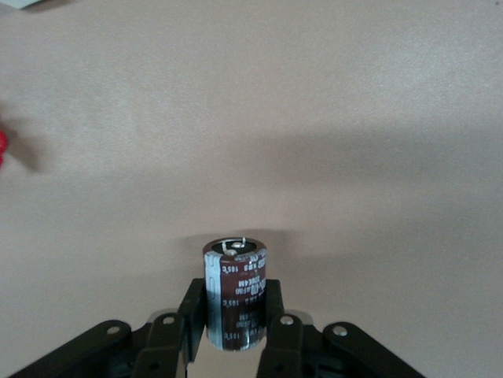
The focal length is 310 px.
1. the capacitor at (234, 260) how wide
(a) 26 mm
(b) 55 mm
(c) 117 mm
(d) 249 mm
a
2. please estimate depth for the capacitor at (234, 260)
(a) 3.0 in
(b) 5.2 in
b
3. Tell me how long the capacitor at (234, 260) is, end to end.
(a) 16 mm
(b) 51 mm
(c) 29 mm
b
